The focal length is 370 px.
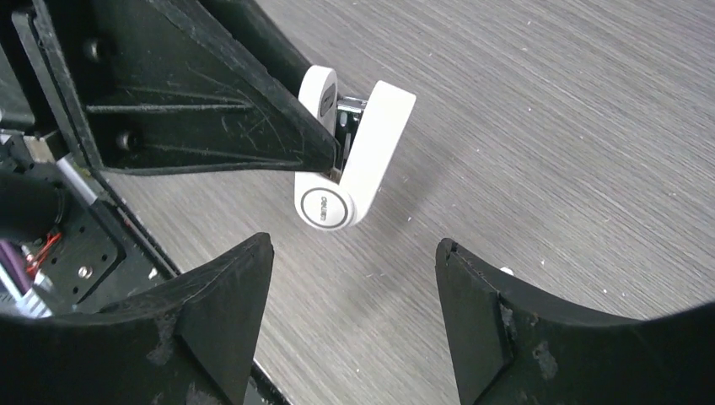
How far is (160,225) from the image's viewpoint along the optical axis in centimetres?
34.0

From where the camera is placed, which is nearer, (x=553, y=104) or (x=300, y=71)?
(x=300, y=71)

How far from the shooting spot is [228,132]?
130mm

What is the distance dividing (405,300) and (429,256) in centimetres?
4.0

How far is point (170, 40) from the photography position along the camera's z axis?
0.363 feet

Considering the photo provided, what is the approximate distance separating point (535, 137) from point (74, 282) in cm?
42.8

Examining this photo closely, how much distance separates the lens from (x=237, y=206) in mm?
329

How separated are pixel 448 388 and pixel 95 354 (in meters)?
0.27

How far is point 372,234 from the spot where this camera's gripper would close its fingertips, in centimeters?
15.1

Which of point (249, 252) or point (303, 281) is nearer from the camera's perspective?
point (249, 252)

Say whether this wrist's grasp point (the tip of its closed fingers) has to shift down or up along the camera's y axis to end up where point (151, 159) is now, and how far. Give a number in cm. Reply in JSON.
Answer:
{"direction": "up", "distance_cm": 3.2}

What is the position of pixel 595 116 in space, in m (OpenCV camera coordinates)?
(0.185, -0.068, 0.282)

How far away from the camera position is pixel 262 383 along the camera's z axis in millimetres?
295

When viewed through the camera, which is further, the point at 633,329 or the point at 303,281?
the point at 303,281

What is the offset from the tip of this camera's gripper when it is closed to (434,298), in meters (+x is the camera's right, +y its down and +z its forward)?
(0.061, 0.056, 0.131)

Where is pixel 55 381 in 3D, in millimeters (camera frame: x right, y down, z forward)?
(-41, 24, 48)

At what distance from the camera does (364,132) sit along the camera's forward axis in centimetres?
13.4

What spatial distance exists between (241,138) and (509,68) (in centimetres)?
25.6

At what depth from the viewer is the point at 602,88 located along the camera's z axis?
28.6cm

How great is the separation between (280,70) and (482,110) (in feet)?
0.67

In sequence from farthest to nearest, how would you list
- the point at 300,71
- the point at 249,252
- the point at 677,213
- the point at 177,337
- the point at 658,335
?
the point at 677,213 → the point at 300,71 → the point at 249,252 → the point at 177,337 → the point at 658,335

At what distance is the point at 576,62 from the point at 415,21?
0.14 meters

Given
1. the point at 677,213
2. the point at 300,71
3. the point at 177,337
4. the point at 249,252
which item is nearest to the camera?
the point at 177,337

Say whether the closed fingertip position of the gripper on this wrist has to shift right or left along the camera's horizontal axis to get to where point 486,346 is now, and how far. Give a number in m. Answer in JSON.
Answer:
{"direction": "right", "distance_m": 0.035}

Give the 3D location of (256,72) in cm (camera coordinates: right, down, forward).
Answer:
(-3.3, -4.2, 11.8)

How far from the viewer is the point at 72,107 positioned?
111mm

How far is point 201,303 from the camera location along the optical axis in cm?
8.5
